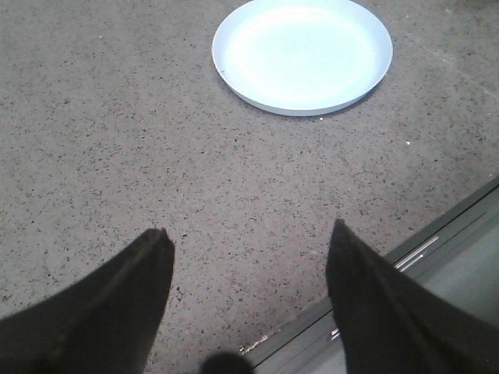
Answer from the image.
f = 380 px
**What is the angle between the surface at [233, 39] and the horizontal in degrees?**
26 degrees

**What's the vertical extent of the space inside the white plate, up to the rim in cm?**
1.4 centimetres

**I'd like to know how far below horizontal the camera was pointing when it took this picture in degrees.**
59 degrees

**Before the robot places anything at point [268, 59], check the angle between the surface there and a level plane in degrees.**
1 degree

